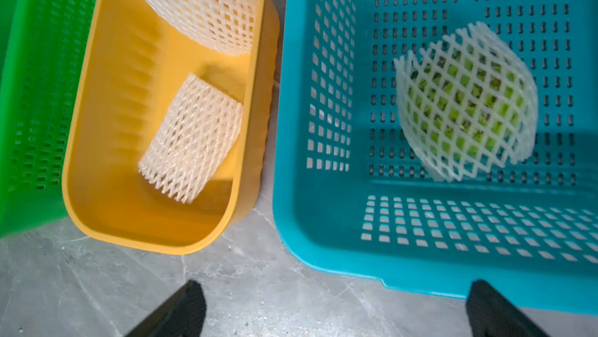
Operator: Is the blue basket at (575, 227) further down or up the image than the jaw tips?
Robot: Up.
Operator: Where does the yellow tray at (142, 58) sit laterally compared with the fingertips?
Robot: 198 millimetres to the left.
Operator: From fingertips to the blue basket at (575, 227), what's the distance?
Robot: About 174 millimetres.
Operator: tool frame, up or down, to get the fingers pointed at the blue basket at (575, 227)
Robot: Down.
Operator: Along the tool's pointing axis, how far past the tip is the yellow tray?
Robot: About 223 millimetres.
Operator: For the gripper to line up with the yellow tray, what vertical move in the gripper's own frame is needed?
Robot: 37 millimetres up.
